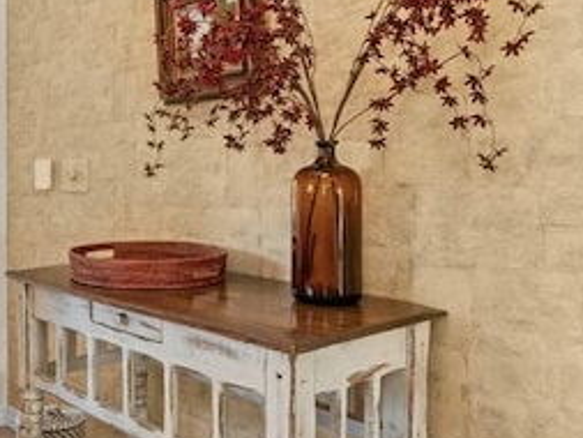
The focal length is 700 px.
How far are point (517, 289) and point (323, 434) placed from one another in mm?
598

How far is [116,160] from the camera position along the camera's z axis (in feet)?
7.73

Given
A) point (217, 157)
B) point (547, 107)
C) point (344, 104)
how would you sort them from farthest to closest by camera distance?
1. point (217, 157)
2. point (344, 104)
3. point (547, 107)

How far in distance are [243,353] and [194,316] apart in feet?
0.43

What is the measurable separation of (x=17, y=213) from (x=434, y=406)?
74.3 inches

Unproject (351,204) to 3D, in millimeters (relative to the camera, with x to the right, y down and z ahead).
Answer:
(116, -36, 1569)

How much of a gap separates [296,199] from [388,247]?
26cm

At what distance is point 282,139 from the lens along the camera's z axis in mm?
1690

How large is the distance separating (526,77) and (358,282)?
1.74 feet

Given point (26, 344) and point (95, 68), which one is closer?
point (26, 344)

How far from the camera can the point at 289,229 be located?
6.24 ft

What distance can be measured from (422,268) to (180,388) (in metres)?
0.88

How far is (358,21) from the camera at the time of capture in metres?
1.72

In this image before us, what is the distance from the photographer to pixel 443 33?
1.57m

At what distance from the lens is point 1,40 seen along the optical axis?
2796 mm

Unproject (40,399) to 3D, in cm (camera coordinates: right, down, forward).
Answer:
(-71, 52, 191)

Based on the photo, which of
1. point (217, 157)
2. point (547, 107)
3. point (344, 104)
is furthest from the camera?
point (217, 157)

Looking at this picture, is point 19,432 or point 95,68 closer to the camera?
point 19,432

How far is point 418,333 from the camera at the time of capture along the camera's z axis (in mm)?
1585

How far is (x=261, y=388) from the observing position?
53.9 inches

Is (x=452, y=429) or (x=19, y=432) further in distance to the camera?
(x=19, y=432)

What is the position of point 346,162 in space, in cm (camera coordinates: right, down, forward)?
(12, -14, 175)

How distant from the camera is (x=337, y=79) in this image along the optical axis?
68.9 inches
